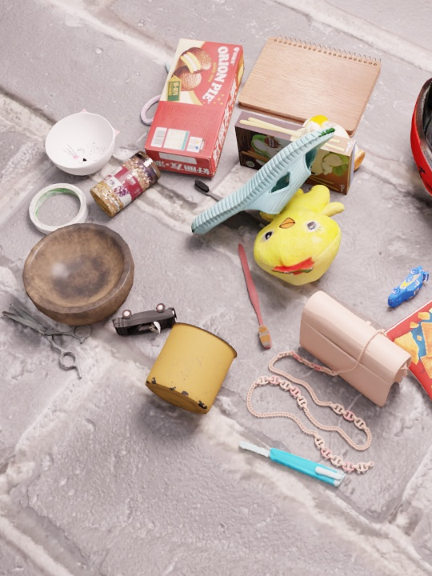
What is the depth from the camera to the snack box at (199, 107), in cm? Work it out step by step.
Edges: (213, 41), (177, 173)
True size parallel to the image plane ≈ 22.9 cm
Apparent size = sqrt((213 - 177)^2 + (173 - 41)^2) = 137 px
Focal length ≈ 730 px
Distance from the camera = focal length * true size / apparent size = 730 * 22.9 / 137 = 122.0 cm
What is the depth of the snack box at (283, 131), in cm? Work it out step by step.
Edges: (235, 134), (354, 167)
True size parallel to the image plane ≈ 19.5 cm
Apparent size = sqrt((354 - 235)^2 + (167 - 134)^2) = 123 px
Distance from the camera = focal length * true size / apparent size = 730 * 19.5 / 123 = 115.7 cm
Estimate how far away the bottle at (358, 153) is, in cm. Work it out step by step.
Edges: (306, 120), (363, 160)
True size parallel to the image plane ≈ 11.2 cm
Apparent size = sqrt((363 - 306)^2 + (160 - 120)^2) = 70 px
Distance from the camera = focal length * true size / apparent size = 730 * 11.2 / 70 = 116.8 cm
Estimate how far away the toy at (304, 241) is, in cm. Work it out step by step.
Edges: (340, 202), (272, 275)
True size parallel to the image plane ≈ 15.0 cm
Apparent size = sqrt((340 - 272)^2 + (275 - 202)^2) = 100 px
Distance from the camera = focal length * true size / apparent size = 730 * 15.0 / 100 = 109.5 cm
